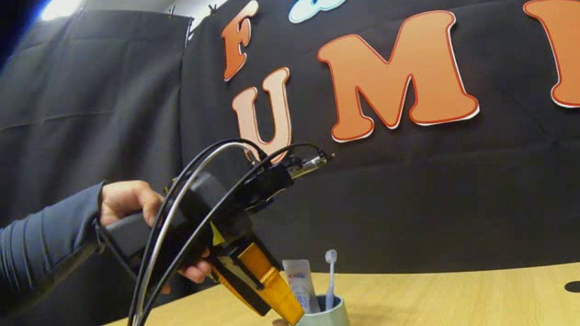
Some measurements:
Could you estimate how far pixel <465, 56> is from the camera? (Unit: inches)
19.7 in.

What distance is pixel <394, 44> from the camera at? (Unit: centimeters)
60.6 cm.

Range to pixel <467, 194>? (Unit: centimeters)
52.8 cm.

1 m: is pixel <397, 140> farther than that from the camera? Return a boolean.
False

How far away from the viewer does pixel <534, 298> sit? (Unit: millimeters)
311 mm.

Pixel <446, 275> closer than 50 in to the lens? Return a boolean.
True

